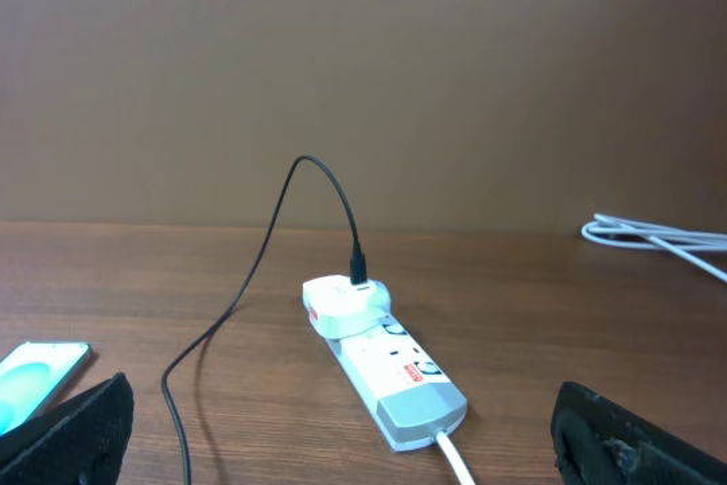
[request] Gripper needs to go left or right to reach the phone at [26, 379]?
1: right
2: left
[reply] 2
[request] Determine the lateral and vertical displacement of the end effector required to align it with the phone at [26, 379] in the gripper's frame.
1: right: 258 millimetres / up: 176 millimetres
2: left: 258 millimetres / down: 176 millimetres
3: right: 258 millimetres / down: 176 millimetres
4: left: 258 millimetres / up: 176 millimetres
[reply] 2
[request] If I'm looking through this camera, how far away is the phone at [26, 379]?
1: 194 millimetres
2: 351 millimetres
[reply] 2
